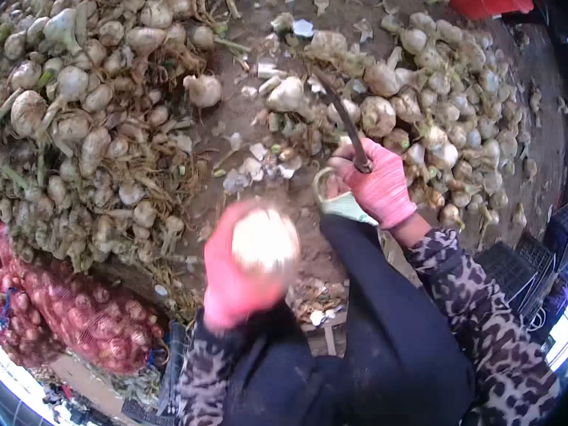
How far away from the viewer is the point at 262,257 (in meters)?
0.172

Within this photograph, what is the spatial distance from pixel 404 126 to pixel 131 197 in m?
0.556

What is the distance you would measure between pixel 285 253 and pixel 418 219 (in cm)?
16.8

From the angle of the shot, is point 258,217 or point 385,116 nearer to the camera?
point 258,217

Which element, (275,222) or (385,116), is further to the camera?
(385,116)

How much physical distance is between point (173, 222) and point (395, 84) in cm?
48.7

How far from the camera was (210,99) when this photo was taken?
0.314 meters

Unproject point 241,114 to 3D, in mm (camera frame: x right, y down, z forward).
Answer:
(-72, -171, 362)

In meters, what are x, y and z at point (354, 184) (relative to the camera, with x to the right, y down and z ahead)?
(0.080, -0.032, 0.246)

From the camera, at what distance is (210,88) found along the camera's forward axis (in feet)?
0.989

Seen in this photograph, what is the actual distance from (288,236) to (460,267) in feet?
0.702

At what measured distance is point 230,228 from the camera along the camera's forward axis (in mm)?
190

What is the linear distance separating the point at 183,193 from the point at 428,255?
1.383 feet

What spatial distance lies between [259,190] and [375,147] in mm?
246

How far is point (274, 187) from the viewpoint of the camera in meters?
0.423

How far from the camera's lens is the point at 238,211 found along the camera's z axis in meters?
0.194

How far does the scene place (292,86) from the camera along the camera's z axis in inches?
12.01

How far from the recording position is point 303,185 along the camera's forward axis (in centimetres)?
42.6

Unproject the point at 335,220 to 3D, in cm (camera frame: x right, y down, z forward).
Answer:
(6.5, 1.0, 28.1)

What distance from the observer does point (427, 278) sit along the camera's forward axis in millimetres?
233
